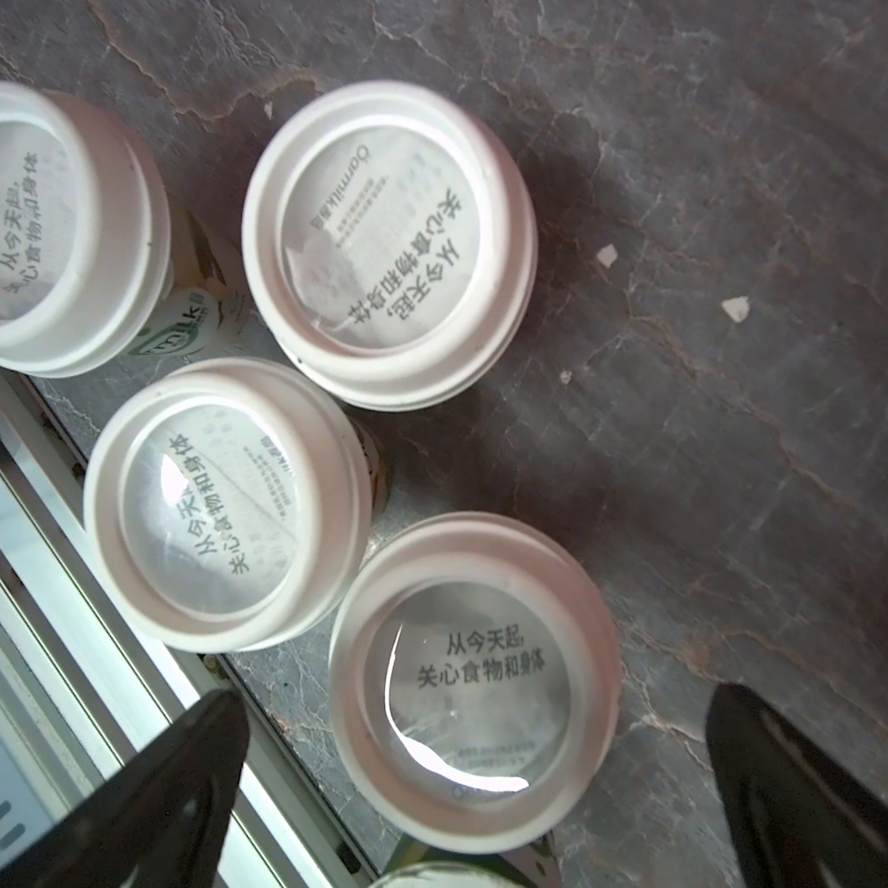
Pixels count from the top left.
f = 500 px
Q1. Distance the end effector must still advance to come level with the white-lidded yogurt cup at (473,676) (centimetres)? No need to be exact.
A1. 2 centimeters.

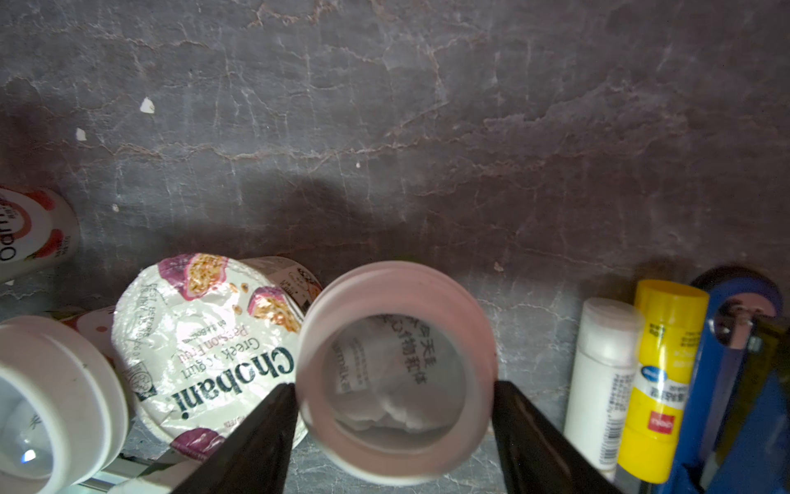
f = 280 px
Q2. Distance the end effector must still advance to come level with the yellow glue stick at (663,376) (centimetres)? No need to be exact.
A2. 3 centimeters.

